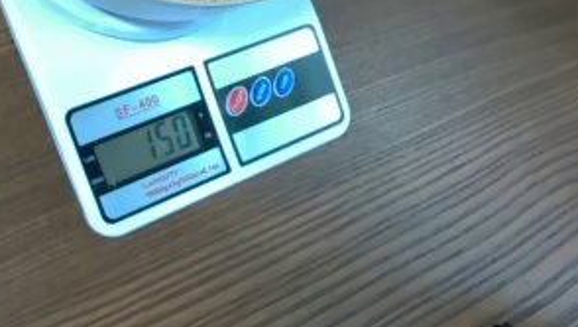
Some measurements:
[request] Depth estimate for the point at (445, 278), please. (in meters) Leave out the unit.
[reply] 0.384
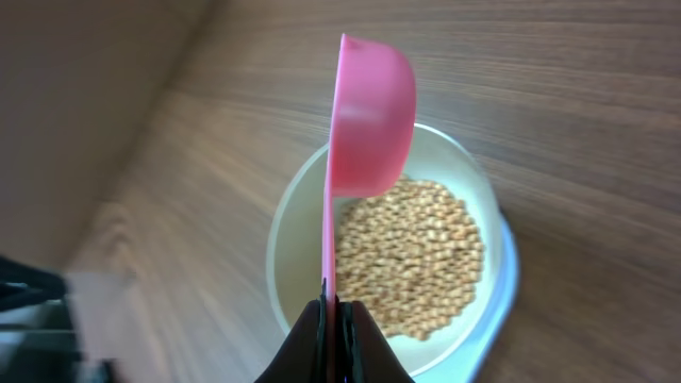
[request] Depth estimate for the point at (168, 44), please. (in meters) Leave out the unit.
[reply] 0.804
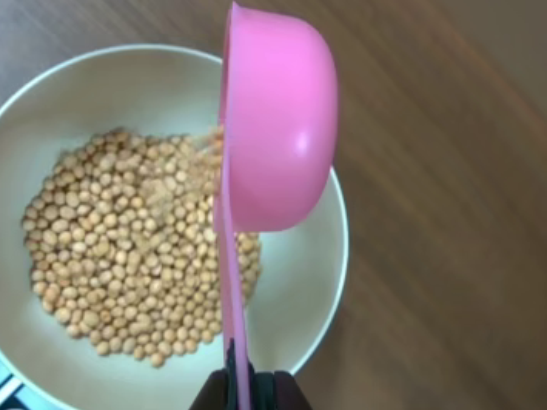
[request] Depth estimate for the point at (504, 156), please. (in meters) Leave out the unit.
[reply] 0.426
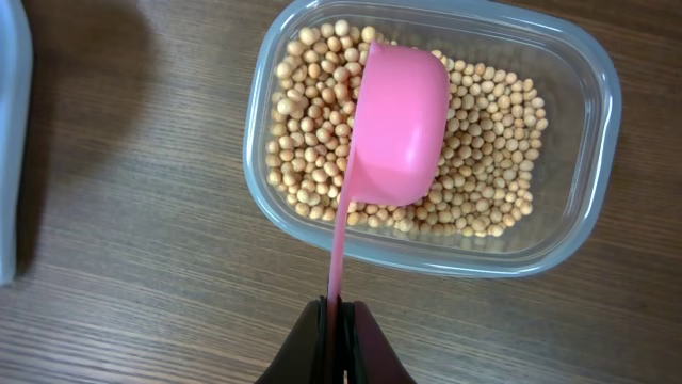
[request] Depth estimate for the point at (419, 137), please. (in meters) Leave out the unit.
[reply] 0.128
